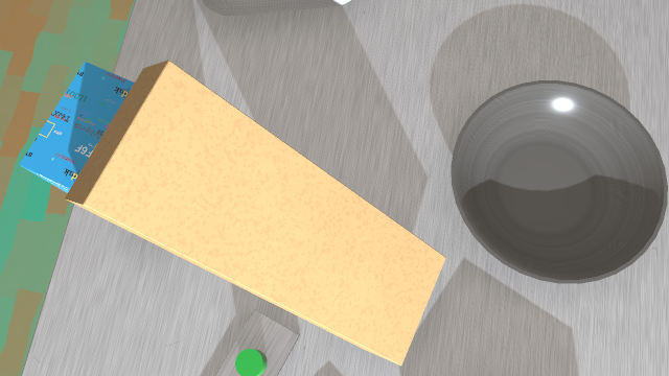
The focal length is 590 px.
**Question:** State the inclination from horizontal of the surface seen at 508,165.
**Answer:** About 1°.

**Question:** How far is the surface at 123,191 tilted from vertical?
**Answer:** About 48°.

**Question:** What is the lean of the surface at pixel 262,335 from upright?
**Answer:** About 90°.

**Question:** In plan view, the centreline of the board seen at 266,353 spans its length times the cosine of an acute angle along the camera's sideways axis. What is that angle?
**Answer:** About 61°.

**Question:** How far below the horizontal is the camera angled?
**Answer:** About 73°.

